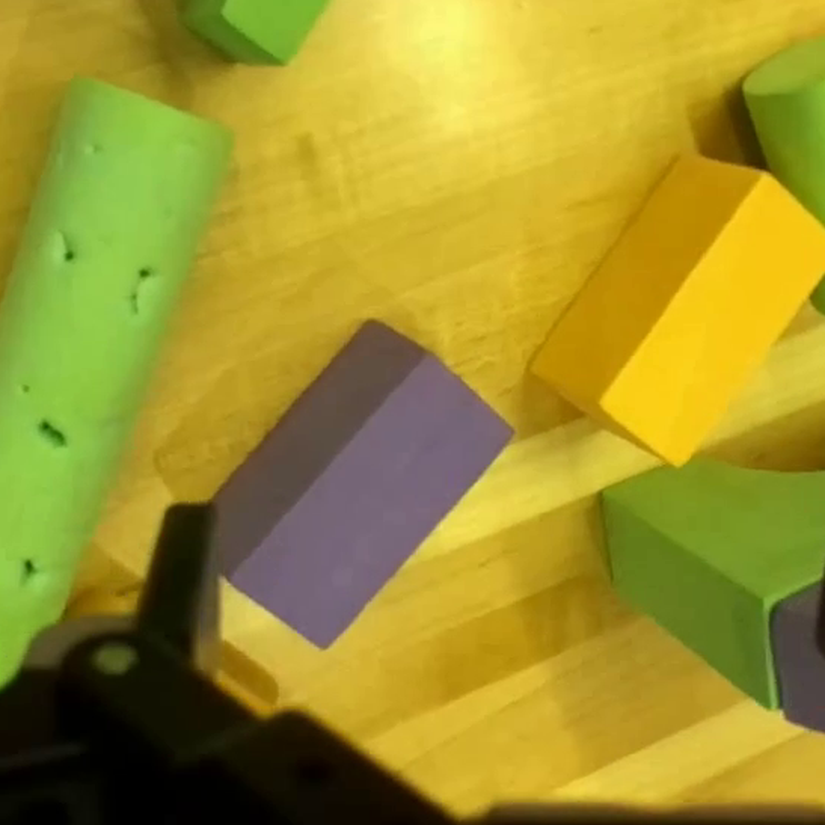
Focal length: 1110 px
If the robot picked up the long green cylinder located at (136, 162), it would carry it to the purple block located at (385, 441) by moving it to the right in the frame.
The vertical direction in the picture that takes the purple block located at (385, 441) to the long green cylinder is up.
